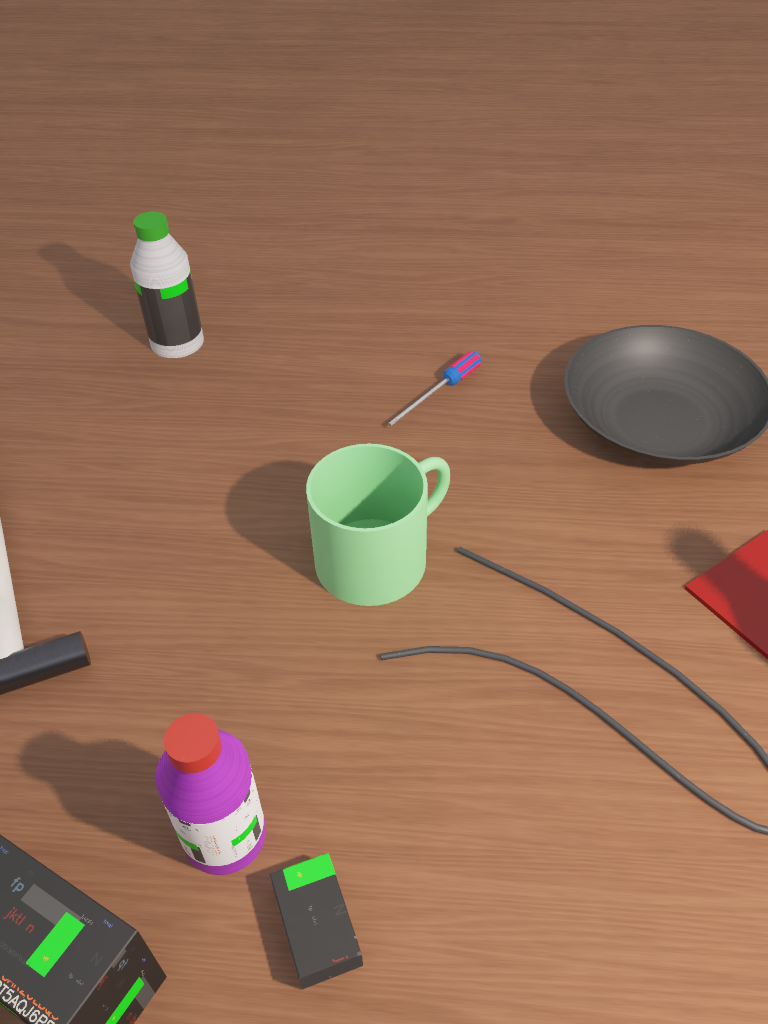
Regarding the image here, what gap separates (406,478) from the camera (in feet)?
2.407

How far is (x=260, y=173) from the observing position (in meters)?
1.192

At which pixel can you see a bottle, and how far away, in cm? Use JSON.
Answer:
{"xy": [210, 795], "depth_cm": 52.5}

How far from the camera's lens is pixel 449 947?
56.2 centimetres

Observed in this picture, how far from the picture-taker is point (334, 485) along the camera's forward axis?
0.743 meters

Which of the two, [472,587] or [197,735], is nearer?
[197,735]

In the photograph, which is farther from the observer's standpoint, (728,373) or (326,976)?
(728,373)

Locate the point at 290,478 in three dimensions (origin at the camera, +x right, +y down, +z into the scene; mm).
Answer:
(-82, -30, 827)

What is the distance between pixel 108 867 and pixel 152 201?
82.8 centimetres

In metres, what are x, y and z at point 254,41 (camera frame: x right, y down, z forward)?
(-0.203, -0.738, 1.472)

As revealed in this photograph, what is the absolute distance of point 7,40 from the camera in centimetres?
149.2

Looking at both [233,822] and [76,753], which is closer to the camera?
[233,822]

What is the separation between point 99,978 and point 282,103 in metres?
1.174

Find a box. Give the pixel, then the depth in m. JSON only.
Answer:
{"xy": [316, 921], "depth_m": 0.551}

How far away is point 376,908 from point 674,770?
21.8 centimetres

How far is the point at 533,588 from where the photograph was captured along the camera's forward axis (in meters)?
0.738

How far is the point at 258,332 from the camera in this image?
0.970m

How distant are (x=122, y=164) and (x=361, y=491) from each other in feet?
2.306

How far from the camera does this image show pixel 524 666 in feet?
2.254
